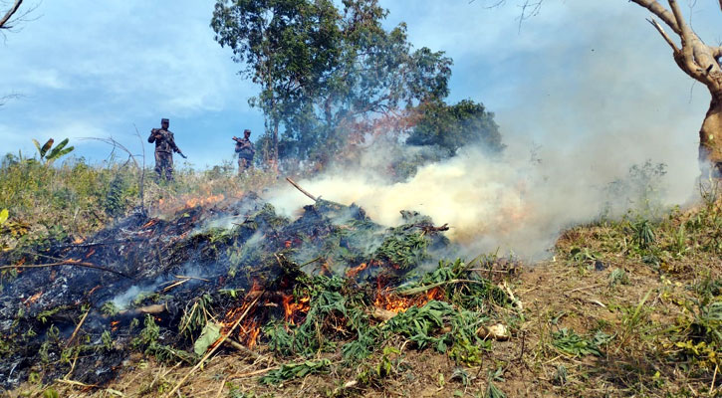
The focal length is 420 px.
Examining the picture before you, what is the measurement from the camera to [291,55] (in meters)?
14.9

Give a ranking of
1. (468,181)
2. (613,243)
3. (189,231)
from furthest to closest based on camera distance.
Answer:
(468,181) → (189,231) → (613,243)

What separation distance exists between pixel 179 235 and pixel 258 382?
3.67 m

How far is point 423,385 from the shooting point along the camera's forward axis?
3.43 m

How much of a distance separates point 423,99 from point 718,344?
47.6ft

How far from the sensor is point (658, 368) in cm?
329

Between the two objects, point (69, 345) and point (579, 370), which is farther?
point (69, 345)

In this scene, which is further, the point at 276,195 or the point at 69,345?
the point at 276,195

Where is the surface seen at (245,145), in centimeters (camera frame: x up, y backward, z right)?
(176, -1404, -382)

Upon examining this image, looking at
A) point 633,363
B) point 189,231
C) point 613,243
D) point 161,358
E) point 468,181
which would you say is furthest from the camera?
point 468,181

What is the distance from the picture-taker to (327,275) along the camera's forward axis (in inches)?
203

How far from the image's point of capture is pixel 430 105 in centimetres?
1647

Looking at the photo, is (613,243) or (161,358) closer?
(161,358)

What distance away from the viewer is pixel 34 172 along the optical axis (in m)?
10.3

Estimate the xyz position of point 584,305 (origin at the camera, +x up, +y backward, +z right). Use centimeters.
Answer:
(-109, -433, 227)

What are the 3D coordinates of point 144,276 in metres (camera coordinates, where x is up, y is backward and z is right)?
(-0.99, -5.46, -2.78)

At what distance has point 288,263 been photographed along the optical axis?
478 centimetres

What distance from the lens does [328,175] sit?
46.2ft

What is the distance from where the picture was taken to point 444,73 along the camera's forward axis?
17359 millimetres

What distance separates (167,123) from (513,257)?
10.6m

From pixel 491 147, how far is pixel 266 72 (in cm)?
884

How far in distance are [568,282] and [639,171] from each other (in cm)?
383

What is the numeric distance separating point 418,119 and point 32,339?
13.8 meters
